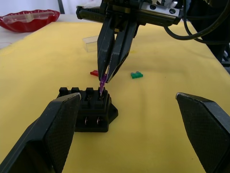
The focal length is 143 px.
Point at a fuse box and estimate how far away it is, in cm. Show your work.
Location: (88, 108)
Edges: (87, 131), (88, 87)
Size in pixels = √((88 − 87)² + (131 − 87)²) = 44 px
Actual size ≈ 4.9 cm
Distance = focal length × actual size ÷ size in pixels = 143 × 4.9 ÷ 44 = 15.9 cm
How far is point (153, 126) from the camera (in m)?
0.156
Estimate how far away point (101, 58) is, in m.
0.144
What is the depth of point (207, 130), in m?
0.068
